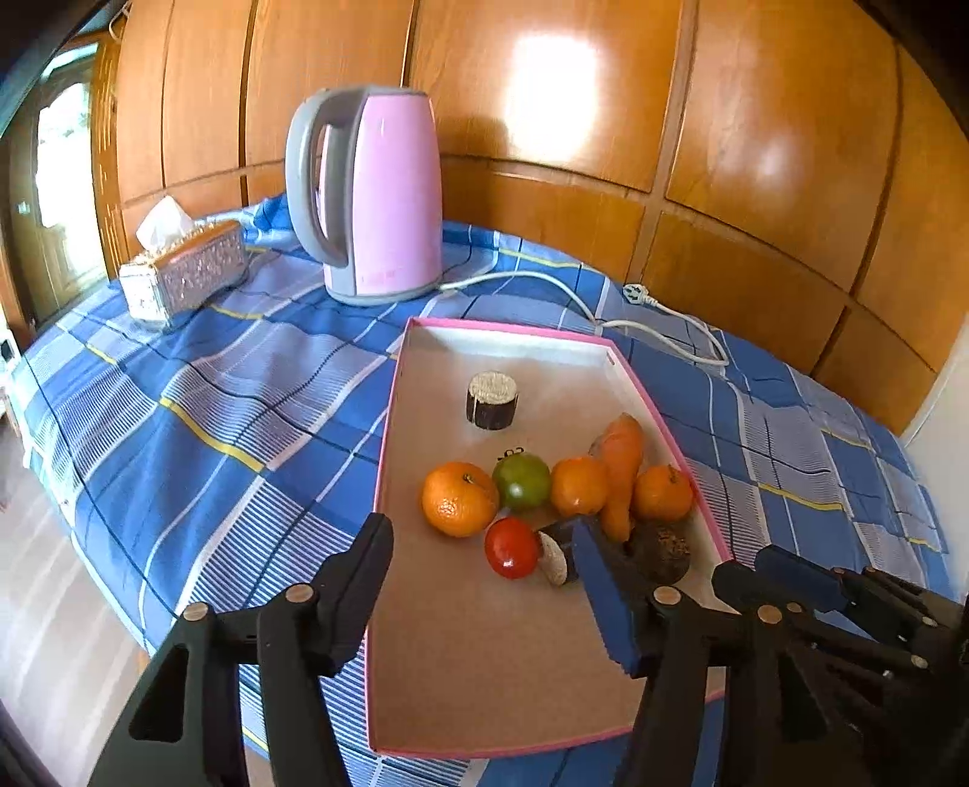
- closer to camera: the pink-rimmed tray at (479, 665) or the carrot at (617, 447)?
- The pink-rimmed tray is closer to the camera.
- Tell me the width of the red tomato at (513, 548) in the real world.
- It's about 25 millimeters across.
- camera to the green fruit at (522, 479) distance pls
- I'd say 194 millimeters.
